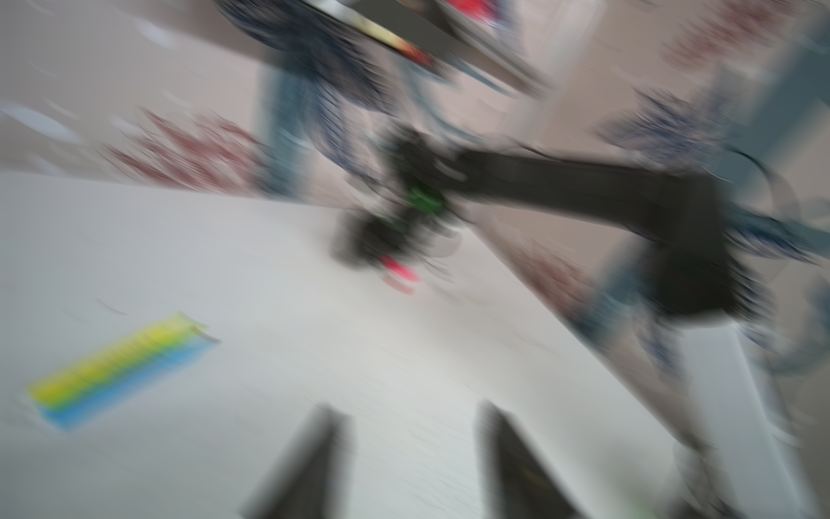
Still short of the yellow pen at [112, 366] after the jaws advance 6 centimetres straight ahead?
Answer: Yes.
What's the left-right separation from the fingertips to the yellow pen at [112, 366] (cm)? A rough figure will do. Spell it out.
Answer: Twenty-seven centimetres left.
